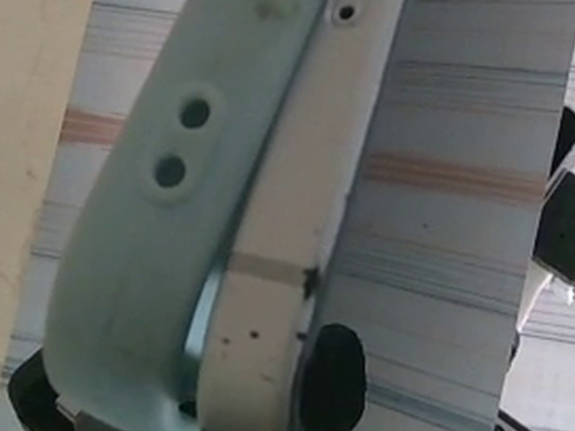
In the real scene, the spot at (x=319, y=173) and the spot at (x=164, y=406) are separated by 20 mm, point to point.
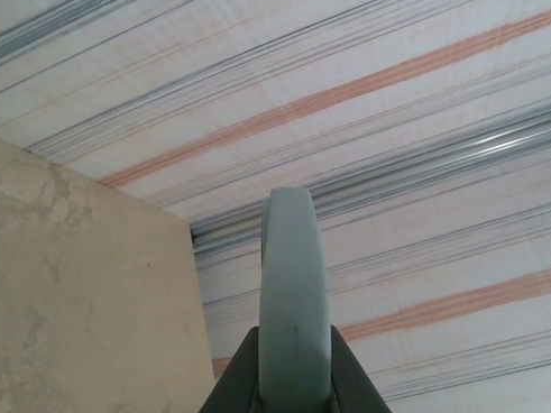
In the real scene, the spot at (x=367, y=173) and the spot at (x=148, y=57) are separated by 494 mm, point to point.
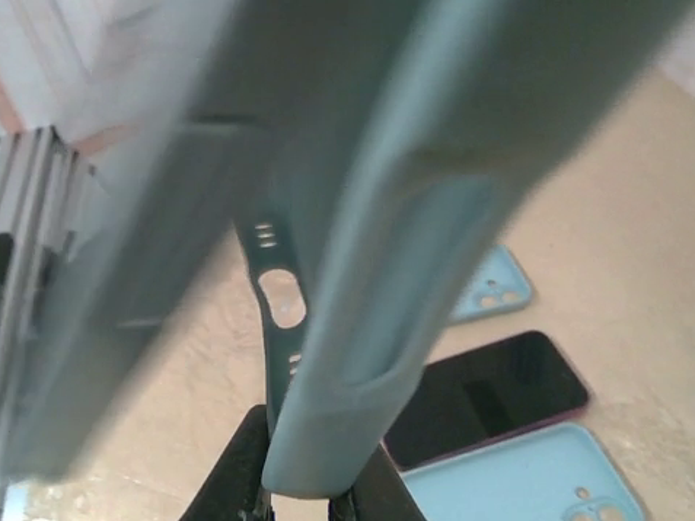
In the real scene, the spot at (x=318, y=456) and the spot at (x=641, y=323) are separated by 451 mm, point to point.
